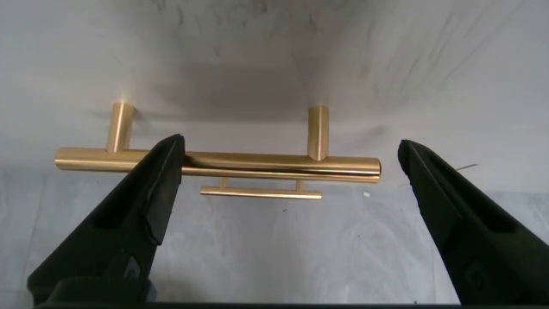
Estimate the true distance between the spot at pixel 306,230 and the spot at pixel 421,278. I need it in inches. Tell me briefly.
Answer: Estimated: 8.8 inches.
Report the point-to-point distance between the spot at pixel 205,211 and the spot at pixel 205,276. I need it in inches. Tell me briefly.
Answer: Looks like 4.9 inches.
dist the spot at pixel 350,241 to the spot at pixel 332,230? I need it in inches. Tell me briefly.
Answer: roughly 1.5 inches
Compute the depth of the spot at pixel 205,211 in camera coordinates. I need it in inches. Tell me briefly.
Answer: Looks like 22.2 inches.
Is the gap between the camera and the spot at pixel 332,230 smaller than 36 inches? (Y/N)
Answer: Y
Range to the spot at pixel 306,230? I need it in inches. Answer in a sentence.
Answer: The spot at pixel 306,230 sits about 21.3 inches away.
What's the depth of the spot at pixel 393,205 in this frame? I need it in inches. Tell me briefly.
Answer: About 21.1 inches.
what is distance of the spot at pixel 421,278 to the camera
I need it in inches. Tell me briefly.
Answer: 19.9 inches or so.
